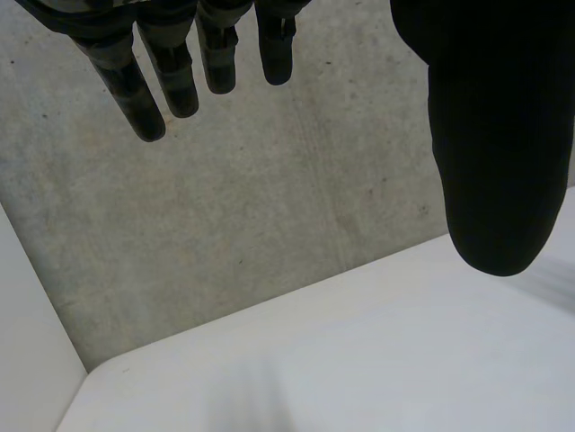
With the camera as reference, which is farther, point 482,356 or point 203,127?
point 203,127

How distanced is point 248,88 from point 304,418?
55.2cm

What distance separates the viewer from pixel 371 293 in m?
0.662

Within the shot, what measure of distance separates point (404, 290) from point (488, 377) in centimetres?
24.5

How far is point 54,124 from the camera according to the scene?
0.608 meters

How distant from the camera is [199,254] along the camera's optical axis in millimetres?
704

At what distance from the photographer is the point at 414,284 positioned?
651 mm

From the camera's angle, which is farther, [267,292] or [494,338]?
[267,292]

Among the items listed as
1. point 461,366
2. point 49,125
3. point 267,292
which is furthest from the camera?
point 267,292

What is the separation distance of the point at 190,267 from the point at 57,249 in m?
0.244

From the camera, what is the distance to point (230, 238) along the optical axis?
712 millimetres

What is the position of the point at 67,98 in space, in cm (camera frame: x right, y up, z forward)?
(-38.2, 20.8, 60.5)

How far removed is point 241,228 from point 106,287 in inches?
11.16

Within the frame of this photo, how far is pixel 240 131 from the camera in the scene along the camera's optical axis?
0.676 metres

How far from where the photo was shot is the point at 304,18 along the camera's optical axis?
2.164 feet

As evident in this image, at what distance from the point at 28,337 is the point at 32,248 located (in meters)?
0.160

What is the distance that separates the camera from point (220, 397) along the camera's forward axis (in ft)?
1.699

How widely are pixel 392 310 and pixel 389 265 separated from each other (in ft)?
0.536

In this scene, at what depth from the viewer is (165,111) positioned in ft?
2.105

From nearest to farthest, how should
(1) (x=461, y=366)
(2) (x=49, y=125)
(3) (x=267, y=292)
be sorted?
(1) (x=461, y=366) → (2) (x=49, y=125) → (3) (x=267, y=292)

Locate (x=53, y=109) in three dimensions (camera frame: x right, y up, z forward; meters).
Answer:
(-0.406, 0.189, 0.604)

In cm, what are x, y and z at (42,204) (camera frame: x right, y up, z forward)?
(-44.2, 2.6, 62.9)

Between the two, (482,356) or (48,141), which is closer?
(482,356)
